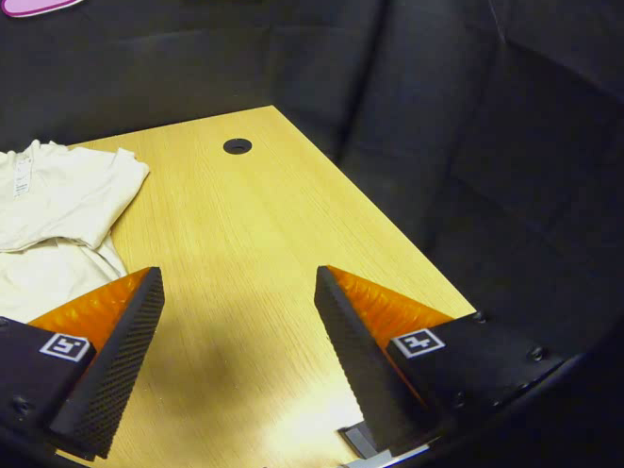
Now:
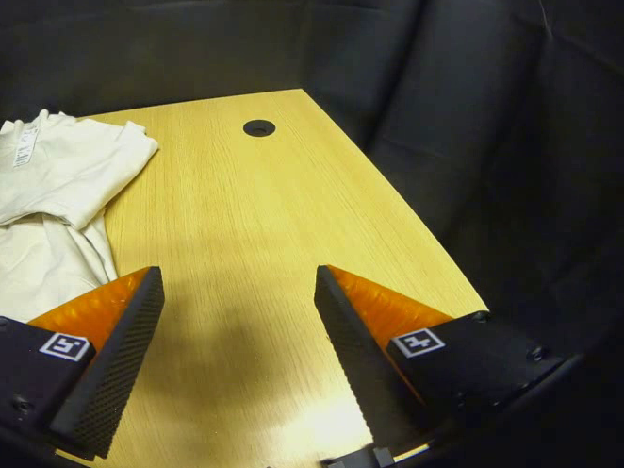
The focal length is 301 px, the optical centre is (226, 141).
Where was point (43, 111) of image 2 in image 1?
[35, 142]
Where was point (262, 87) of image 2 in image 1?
[236, 107]
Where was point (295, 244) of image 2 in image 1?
[285, 252]
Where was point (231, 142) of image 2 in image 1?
[213, 161]
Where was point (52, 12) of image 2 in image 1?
[40, 48]
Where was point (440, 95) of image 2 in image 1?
[401, 104]
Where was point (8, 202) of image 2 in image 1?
[18, 229]
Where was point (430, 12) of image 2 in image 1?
[389, 28]
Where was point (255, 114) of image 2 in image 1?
[233, 133]
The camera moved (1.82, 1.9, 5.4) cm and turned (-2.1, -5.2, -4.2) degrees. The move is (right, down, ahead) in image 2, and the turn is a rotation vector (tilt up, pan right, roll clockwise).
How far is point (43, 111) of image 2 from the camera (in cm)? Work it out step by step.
Same point in image 1: (35, 142)
Lens distortion: too large to triangulate
Estimated depth ~ 54.9 cm
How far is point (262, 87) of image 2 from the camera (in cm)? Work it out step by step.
Same point in image 1: (236, 107)
Lens distortion: too large to triangulate
Estimated depth ~ 61.9 cm
